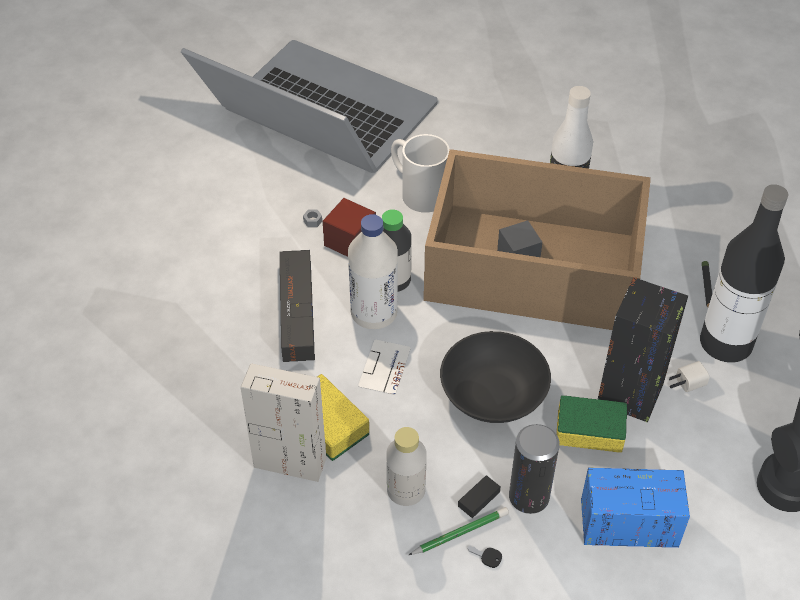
- I wonder if the key located at 488,556 is further away from the camera than the point at 631,135.
a. No
b. Yes
- a
- depth of the box located at 296,306
a. 0.89 m
b. 0.45 m
c. 1.76 m
- c
- Estimate the true distance between the point at 619,539 and the nut located at 312,221.
a. 0.35 m
b. 0.18 m
c. 0.69 m
- c
- Compute the depth of the block located at 479,496 in camera coordinates.
a. 0.44 m
b. 1.03 m
c. 0.67 m
d. 1.59 m
- d
- depth of the nut located at 312,221
a. 0.42 m
b. 1.90 m
c. 0.89 m
d. 0.20 m
- b
- Quick one: the point at 541,308 or the point at 312,67, which is farther out from the camera?
a. the point at 312,67
b. the point at 541,308
- a
- Which has more distance from the camera: the point at 432,252 or the point at 295,384?
a. the point at 432,252
b. the point at 295,384
- a
- What is the depth value of the point at 125,478?
a. 1.62 m
b. 2.87 m
- a
